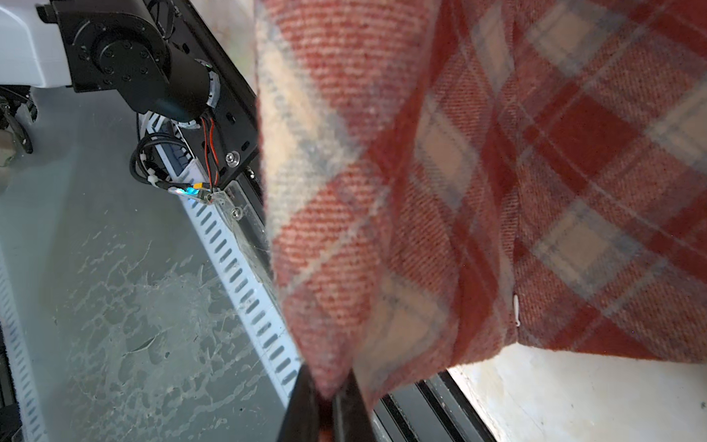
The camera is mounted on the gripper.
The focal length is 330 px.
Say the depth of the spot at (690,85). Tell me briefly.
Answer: I'd say 20.6 centimeters.
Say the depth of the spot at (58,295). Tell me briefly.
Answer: I'd say 42.0 centimeters.
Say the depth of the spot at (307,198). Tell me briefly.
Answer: I'd say 7.3 centimeters.
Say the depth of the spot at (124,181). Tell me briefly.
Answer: I'd say 38.5 centimeters.
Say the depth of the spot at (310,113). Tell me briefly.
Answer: I'd say 6.6 centimeters.
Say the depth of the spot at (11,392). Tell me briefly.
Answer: I'd say 45.0 centimeters.
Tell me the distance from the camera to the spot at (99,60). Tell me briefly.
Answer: Maybe 21.4 centimeters.
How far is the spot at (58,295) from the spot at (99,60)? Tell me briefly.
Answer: It's about 35.7 centimeters.
